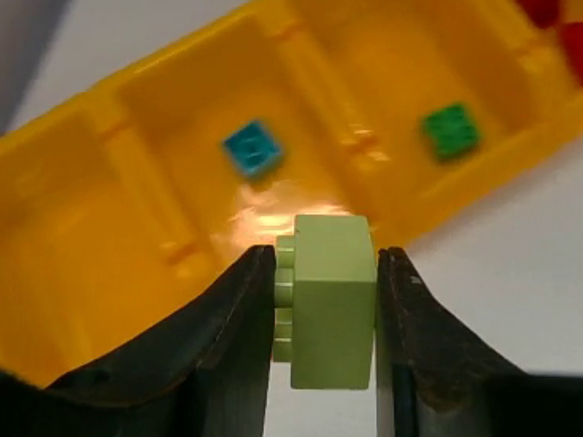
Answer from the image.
Reading the photo as a north-up map, which of the yellow-green brick at [331, 278] or the light blue brick at [251, 148] would you reach first when walking in from its southern edge?
Answer: the yellow-green brick
Towing the yellow-green brick at [331, 278] and the light blue brick at [251, 148] away from the lens together, is the yellow-green brick at [331, 278] the trailing one?
Answer: yes
Reading the photo row by row from the bottom, which of the yellow-green brick at [331, 278] or the light blue brick at [251, 148] would you reach first?
Answer: the yellow-green brick
